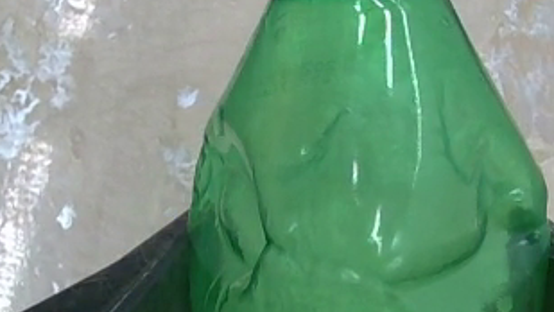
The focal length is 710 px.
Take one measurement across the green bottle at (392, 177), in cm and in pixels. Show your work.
True size ≈ 5.5 cm
Edges: (194, 177), (542, 177)
Size in the image = 542 − 194 = 348 px
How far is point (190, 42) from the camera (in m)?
0.31
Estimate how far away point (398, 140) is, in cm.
9.5
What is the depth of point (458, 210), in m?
0.10
